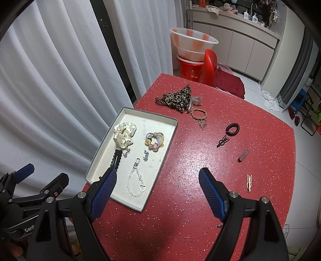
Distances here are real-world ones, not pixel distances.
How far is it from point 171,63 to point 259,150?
1040mm

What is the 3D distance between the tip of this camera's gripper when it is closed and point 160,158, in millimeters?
238

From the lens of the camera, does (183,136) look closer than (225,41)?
Yes

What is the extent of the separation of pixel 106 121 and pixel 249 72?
1855 mm

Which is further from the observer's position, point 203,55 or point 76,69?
point 203,55

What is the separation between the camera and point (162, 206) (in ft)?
0.995

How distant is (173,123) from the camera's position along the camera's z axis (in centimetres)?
40.6

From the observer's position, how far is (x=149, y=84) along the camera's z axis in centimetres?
81.7

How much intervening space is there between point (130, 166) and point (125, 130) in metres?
0.114

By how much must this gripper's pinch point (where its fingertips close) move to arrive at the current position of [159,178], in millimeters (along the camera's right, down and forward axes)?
(5, 85, 212)

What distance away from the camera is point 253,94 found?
116.2cm

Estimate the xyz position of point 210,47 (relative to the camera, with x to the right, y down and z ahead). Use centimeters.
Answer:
(47.3, -78.8, 81.0)

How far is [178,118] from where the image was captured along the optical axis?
427mm

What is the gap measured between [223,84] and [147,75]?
24.24 inches

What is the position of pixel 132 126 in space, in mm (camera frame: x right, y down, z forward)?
(-82, -35, 404)

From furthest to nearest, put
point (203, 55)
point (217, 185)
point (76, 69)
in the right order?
point (203, 55)
point (76, 69)
point (217, 185)

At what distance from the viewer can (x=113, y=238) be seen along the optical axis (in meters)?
0.264

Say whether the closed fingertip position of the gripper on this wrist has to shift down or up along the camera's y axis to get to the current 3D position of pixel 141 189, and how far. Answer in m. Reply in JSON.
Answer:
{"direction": "down", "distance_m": 0.115}

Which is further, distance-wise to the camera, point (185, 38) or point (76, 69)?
point (185, 38)

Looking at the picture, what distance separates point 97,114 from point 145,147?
0.898ft

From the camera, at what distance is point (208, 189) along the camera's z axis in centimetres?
9.2

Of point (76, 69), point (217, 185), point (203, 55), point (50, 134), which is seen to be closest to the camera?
point (217, 185)

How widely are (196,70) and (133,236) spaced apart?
1360 mm

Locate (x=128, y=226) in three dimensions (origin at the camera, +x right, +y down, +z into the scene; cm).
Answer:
(-8.3, 26.1, 28.2)

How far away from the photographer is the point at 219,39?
103.1 centimetres

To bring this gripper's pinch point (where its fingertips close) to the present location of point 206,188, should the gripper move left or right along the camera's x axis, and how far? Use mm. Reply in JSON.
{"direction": "right", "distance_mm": 43}

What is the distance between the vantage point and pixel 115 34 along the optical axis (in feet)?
1.383
